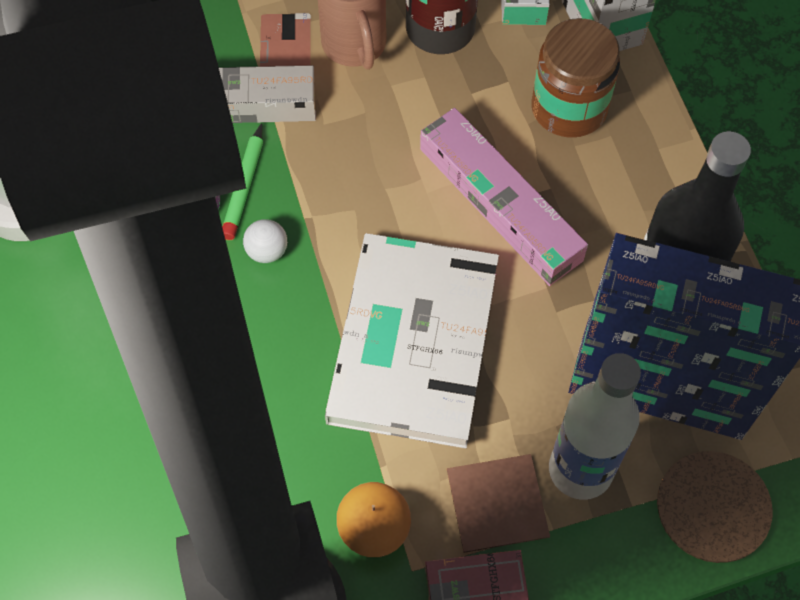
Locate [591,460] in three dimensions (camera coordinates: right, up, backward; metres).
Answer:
(0.160, -0.134, -1.090)

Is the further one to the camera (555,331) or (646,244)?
(555,331)

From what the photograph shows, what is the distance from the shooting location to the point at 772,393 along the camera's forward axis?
1.107 metres

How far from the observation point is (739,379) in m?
1.102

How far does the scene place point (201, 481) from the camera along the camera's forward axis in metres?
0.831

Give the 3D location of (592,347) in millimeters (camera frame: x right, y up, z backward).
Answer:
(167, -41, -1130)

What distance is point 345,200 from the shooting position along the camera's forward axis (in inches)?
52.05

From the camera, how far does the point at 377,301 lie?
124.7cm

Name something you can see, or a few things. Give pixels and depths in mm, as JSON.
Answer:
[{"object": "mug", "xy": [353, 30], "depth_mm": 1338}, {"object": "book", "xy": [413, 341], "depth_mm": 1229}]

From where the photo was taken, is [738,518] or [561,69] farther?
[561,69]

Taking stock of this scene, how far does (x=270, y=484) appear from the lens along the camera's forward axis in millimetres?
874

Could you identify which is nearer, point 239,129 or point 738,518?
point 738,518

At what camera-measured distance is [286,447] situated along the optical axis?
47.56 inches

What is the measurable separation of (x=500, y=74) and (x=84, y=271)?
1.578 ft

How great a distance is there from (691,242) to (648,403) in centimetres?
19.0

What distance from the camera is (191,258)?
680mm

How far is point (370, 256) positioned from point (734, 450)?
389mm

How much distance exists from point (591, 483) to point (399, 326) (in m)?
0.235
